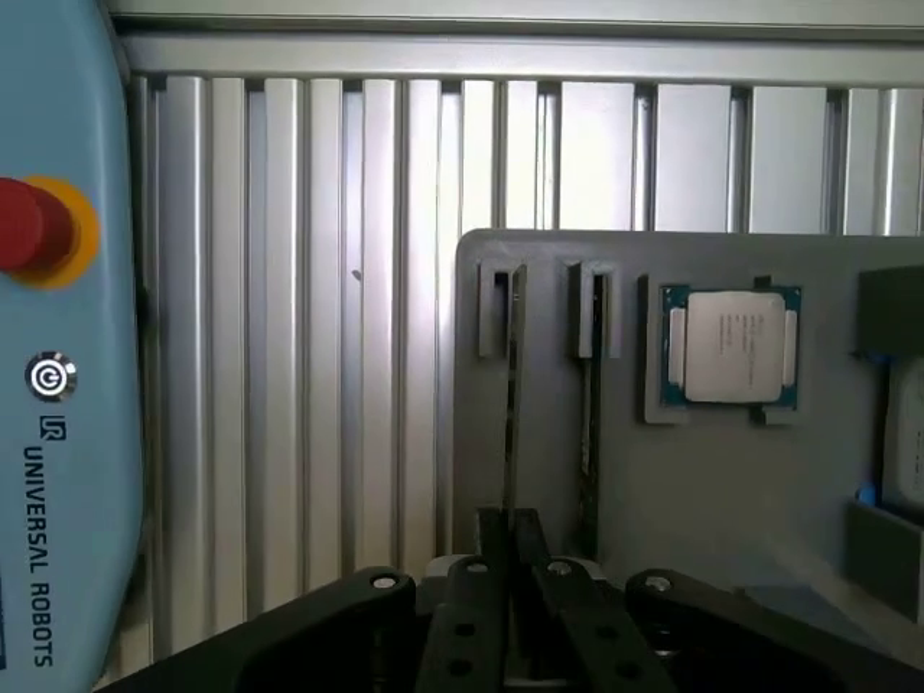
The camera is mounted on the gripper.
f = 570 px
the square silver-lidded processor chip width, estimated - 3.8 centimetres
